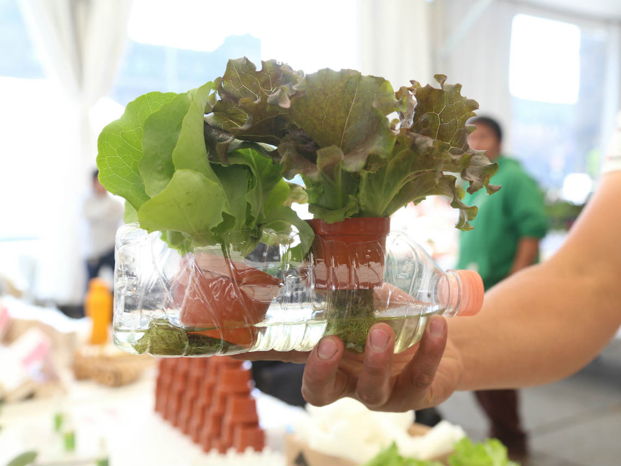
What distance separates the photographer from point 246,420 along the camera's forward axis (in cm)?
102

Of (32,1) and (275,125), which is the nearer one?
(275,125)

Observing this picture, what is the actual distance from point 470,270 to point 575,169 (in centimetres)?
660

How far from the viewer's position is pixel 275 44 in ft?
15.9

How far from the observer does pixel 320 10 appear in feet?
16.8

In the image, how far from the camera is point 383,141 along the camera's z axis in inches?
17.8

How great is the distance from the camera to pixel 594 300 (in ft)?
2.79

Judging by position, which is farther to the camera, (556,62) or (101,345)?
(556,62)

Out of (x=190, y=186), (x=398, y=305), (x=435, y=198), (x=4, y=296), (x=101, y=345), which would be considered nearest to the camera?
(x=190, y=186)

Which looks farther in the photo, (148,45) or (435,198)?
(148,45)

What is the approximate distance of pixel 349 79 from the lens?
457 mm

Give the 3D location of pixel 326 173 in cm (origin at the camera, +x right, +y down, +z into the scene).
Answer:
(1, -5, 49)

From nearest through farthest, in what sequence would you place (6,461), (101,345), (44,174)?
(6,461), (101,345), (44,174)

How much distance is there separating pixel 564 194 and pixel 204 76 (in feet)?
13.6

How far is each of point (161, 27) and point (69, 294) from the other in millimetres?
2390

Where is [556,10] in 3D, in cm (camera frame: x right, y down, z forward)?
(279, -252, 615)

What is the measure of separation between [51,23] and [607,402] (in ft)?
15.3

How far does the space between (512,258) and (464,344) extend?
191cm

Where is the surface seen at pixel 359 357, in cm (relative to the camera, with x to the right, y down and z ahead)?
(6, 14, 63)

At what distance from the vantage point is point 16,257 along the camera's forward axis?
14.3 ft

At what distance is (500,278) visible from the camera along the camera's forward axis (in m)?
2.57

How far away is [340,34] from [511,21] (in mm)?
2052

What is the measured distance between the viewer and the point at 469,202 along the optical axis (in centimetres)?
255
